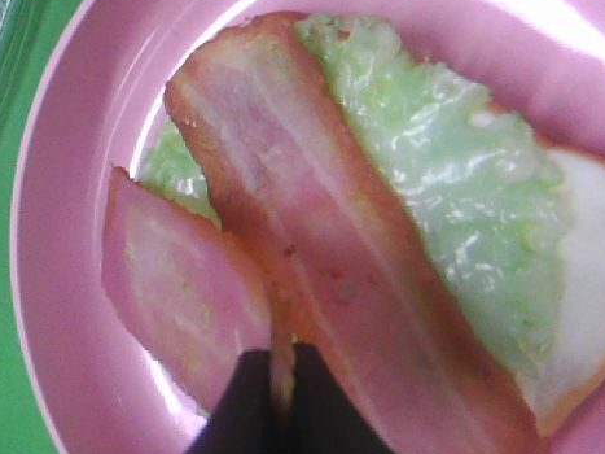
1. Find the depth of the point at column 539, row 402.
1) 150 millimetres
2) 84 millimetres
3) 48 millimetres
1) 150 millimetres
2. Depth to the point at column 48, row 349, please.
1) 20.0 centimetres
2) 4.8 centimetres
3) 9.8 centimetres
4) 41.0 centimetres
1) 20.0 centimetres
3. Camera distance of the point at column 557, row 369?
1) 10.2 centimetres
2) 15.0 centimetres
2) 15.0 centimetres
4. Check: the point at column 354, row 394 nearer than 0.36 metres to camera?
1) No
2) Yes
2) Yes
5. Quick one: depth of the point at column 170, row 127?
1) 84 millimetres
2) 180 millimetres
2) 180 millimetres
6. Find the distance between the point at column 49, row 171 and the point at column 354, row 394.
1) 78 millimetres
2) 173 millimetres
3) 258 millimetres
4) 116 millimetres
4) 116 millimetres
